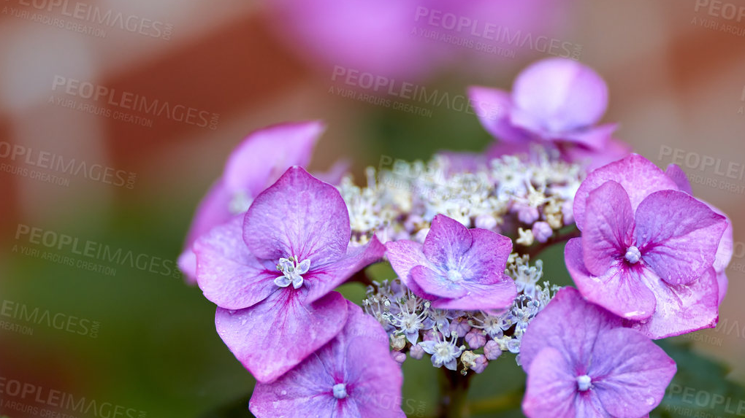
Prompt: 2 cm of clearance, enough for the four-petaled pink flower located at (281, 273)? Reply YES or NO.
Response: NO.

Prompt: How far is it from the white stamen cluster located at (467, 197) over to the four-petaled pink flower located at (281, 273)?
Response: 4.9 cm.

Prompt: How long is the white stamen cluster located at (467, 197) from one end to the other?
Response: 5.4 cm.

